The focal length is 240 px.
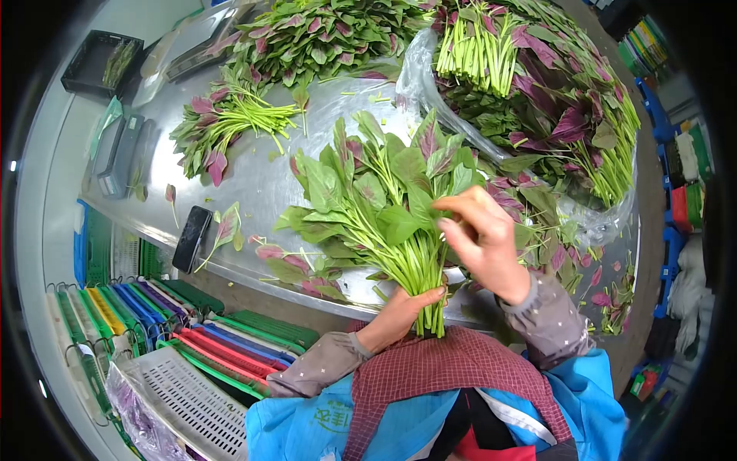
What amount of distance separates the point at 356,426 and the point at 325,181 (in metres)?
0.276

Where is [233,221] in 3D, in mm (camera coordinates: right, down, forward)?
(-290, -32, 480)

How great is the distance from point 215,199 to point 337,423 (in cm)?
53.3

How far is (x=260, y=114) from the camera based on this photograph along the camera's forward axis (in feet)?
1.462

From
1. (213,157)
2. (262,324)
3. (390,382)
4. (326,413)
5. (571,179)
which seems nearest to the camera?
(326,413)

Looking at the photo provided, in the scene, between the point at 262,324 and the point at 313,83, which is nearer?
the point at 313,83

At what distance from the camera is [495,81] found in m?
0.251

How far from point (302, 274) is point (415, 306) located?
0.804 ft

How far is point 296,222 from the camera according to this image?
0.329 m

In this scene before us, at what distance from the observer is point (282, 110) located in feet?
1.510

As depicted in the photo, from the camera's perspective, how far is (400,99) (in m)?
0.440

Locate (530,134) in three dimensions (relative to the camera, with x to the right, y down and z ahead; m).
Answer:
(0.305, -0.183, 0.313)

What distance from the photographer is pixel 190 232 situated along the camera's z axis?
47.1 centimetres

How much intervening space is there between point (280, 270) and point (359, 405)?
331mm

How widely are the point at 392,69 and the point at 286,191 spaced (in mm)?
381

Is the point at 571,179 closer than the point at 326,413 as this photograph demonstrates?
No

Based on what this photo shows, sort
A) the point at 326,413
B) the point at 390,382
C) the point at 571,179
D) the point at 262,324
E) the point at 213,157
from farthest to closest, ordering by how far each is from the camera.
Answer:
the point at 262,324 > the point at 213,157 > the point at 571,179 > the point at 390,382 > the point at 326,413

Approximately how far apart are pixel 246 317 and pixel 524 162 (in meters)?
1.364

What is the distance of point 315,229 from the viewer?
318 millimetres

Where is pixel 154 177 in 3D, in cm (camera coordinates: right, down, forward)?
(-86.5, -24.3, 67.7)

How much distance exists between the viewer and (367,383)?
0.228 m

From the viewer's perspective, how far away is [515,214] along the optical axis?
15.40 inches
